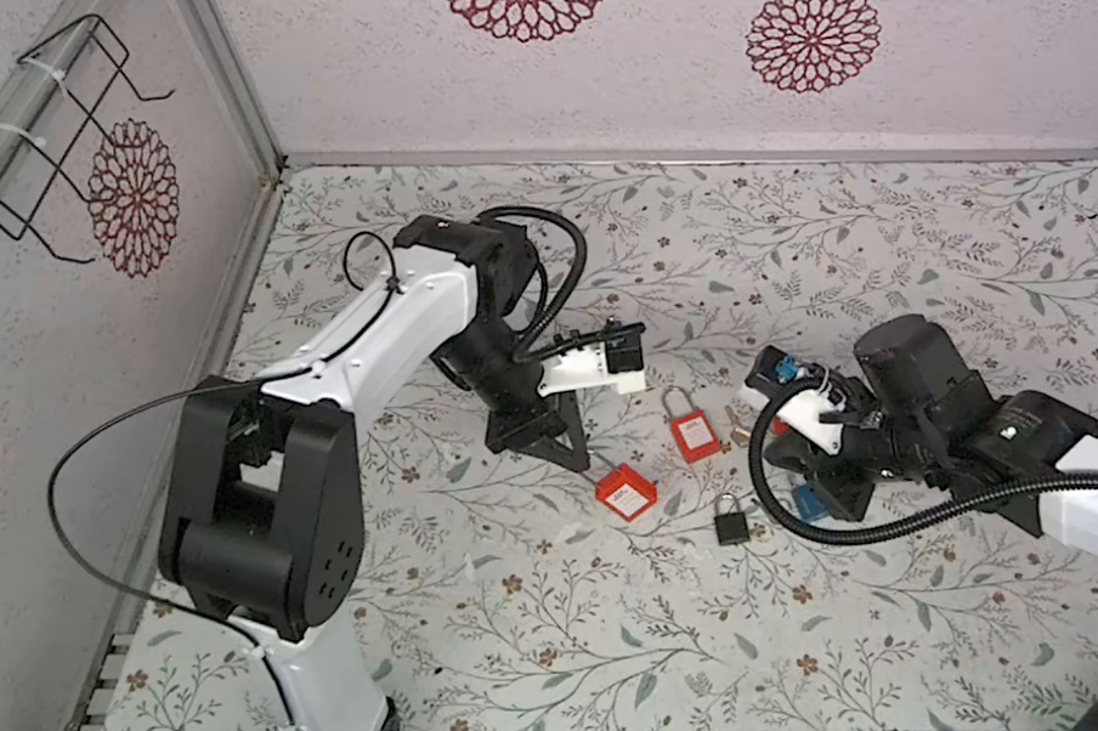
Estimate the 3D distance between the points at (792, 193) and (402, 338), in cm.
72.5
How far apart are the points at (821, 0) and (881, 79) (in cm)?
15.5
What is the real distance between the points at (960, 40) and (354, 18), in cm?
75.5
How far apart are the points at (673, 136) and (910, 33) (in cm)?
34.1
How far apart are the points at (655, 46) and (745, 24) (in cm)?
11.6
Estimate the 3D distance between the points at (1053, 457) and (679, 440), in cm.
46.2
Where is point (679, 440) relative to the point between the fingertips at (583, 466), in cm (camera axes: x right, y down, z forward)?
9.0, 0.5, 13.6
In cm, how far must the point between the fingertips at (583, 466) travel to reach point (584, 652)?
17.6
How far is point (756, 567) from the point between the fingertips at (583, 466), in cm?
21.1
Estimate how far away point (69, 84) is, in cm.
80.3
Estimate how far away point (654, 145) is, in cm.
127.4
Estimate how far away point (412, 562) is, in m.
0.889
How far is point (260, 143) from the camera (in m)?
1.226
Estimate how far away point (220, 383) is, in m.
0.502
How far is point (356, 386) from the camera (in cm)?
52.3
